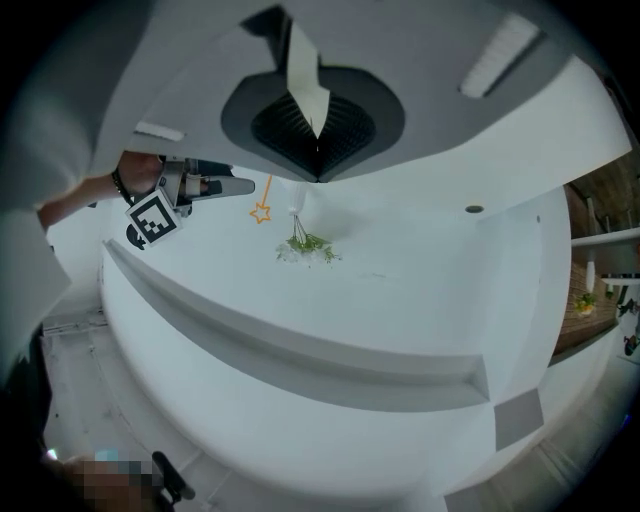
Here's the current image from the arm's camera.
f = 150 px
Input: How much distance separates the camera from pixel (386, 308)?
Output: 0.513 meters
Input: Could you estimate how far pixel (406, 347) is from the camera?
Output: 0.489 meters
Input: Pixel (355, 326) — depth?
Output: 0.531 meters
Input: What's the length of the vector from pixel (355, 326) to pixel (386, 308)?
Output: 0.134 meters
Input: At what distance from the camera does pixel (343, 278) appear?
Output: 0.547 meters
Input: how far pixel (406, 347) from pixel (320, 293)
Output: 0.404 meters
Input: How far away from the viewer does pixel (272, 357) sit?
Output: 0.581 meters
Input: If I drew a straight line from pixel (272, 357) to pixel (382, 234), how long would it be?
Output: 0.690 meters
